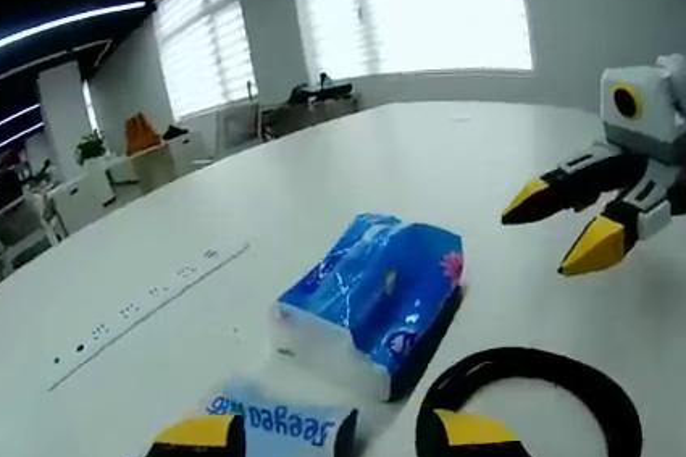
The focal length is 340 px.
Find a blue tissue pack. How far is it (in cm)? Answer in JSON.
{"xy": [367, 315], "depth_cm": 19.3}
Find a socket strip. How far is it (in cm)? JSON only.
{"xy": [194, 273], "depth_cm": 36.6}
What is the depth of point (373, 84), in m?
2.47
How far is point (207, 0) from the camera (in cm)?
290.4
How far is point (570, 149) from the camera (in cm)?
63.1
